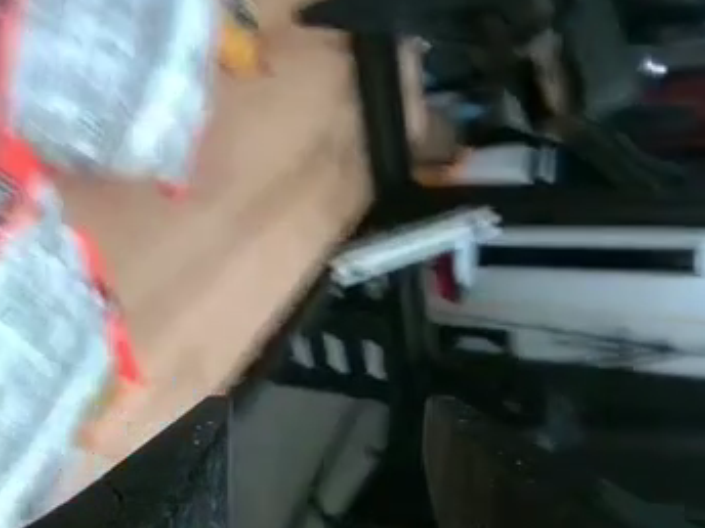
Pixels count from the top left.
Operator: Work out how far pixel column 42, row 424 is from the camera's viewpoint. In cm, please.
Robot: Pixel column 42, row 424 sits about 18.2 centimetres away.
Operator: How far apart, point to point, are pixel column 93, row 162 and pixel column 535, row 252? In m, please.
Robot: 3.150 metres or so.
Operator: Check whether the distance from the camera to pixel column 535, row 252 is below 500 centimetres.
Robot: Yes.
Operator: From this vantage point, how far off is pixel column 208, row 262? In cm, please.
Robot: Looks like 39.0 centimetres.
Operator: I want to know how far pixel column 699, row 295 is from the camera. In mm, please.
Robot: Somewhere near 3116 millimetres.
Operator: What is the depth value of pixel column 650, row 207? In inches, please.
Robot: Around 21.8 inches.
